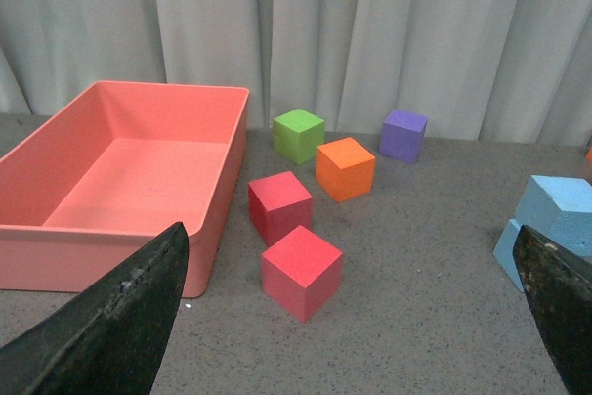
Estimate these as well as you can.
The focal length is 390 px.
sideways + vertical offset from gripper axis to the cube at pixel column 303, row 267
0.7 in to the left / 8.1 in down.
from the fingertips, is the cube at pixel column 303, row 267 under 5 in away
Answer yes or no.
No.
